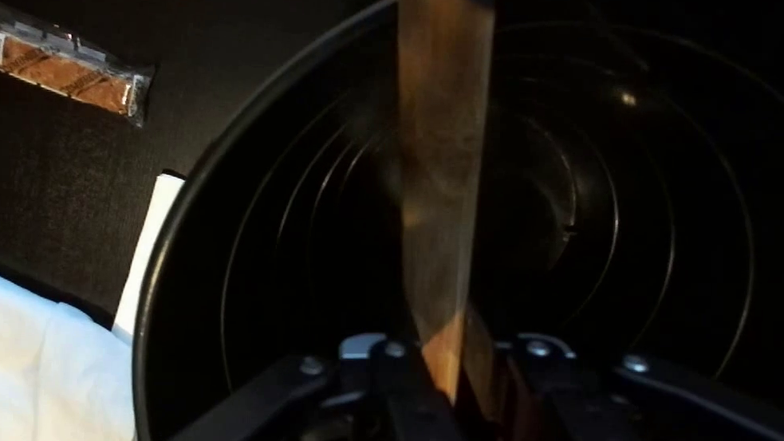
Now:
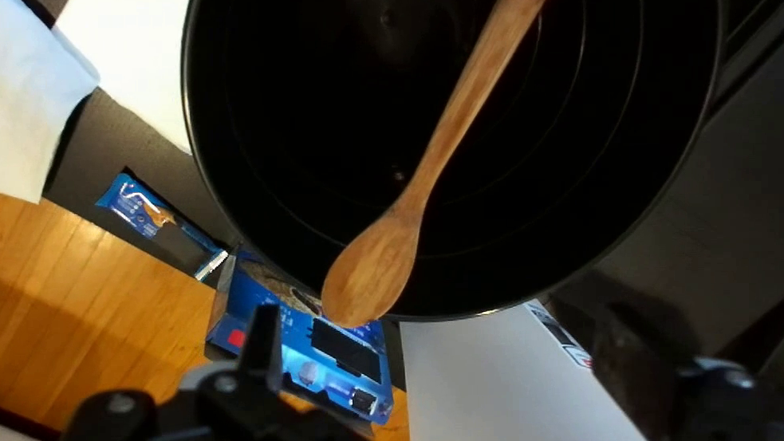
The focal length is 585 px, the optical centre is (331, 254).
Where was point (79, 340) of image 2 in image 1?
out of view
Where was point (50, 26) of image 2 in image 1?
[109, 326]
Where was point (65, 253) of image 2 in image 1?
out of view
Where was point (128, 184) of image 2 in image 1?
out of view
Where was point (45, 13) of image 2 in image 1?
[103, 314]
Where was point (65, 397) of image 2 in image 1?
out of view
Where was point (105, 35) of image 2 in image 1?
hidden
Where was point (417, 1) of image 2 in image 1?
[489, 190]
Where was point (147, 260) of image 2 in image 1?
out of view
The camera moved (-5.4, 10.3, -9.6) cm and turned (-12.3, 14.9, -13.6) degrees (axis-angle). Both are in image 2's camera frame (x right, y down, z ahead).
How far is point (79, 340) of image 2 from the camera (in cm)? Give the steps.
In image 1: out of view, so can't triangulate
Depth by eye: about 167.8 cm
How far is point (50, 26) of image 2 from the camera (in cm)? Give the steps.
In image 1: (109, 326)
Lens distortion: small
Without the rotation = (109, 326) rotated by (12.3, -14.9, 13.6) degrees = (-88, 118)
Shift in x = -88 - 50 = -138 px
Pixels from centre = -88 - 331 = -419 px
Depth = (focal length * move right - pixels from centre * move ahead) / shift = (585 * (-5.4) - (-419) * (-9.6)) / (-138) = (-3159 - 4022.4) / (-138) = -7181.4 / (-138) = 52.0 cm
